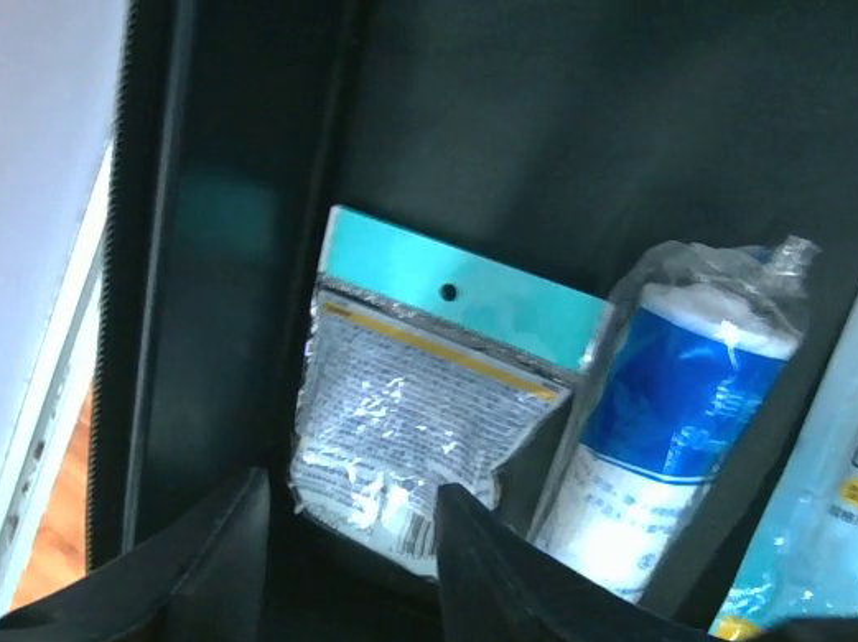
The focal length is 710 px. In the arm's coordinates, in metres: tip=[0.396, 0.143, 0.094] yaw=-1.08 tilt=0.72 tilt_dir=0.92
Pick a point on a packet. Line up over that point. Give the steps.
Packet: pixel (705, 328)
Where the gripper would land: (416, 429)
Offset right in the picture ≈ 0.067 m
Offset up in the picture ≈ 0.034 m
Picture right, in the arm's axes = (cos(yaw), sin(yaw)) = (cos(-1.08), sin(-1.08)) = (0.471, -0.882)
Picture up, in the arm's axes = (-sin(yaw), cos(yaw)) = (0.882, 0.471)
Move = offset right × picture right + offset up × picture up = 0.067 × (0.471, -0.882) + 0.034 × (0.882, 0.471) = (0.062, -0.043) m
Goal = tip + move = (0.396, 0.143) + (0.062, -0.043) = (0.458, 0.100) m
Length of the move = √(0.062² + (-0.043)²) = 0.075 m
Lined up before the move (within 0.02 m)? 0.075 ≥ 0.02, so no
